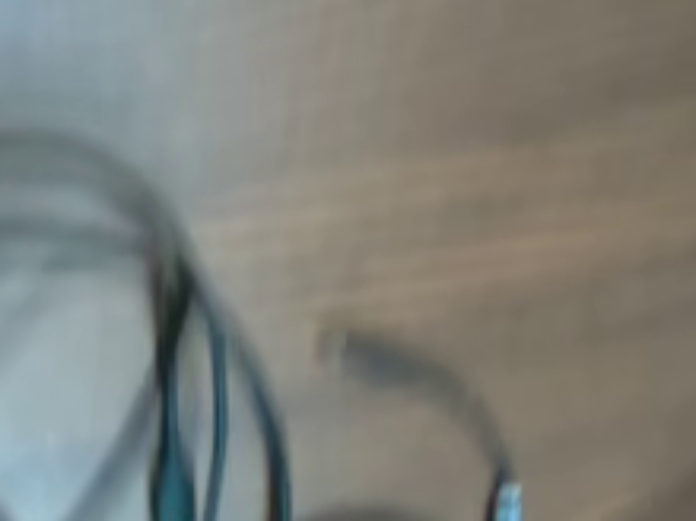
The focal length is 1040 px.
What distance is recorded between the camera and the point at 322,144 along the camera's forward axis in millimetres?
337

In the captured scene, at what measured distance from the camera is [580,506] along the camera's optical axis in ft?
1.425

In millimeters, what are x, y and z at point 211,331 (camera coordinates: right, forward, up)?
(-45, 335, -24)

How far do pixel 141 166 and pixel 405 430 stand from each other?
0.143 meters

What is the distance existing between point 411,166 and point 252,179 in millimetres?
58

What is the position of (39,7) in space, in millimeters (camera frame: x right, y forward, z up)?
(-87, 285, 71)

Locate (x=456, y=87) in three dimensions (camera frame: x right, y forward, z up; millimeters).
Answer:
(35, 354, 58)

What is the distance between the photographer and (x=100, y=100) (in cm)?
29.9

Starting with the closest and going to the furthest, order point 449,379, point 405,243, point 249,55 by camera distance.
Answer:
point 249,55, point 405,243, point 449,379

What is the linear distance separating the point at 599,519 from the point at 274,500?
0.154 meters

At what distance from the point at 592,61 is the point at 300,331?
14.2 centimetres

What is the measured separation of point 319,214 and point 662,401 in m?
0.185

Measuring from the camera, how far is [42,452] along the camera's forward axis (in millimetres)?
318

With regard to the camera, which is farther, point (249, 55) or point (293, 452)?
point (293, 452)

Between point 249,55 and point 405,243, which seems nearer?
point 249,55

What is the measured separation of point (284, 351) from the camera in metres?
0.349

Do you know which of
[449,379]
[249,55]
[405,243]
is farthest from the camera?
[449,379]

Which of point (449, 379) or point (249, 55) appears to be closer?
point (249, 55)

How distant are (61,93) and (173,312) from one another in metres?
0.078

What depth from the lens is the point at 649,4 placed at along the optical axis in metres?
0.384

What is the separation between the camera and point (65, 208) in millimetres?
302

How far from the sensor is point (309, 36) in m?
0.325

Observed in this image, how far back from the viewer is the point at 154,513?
342mm
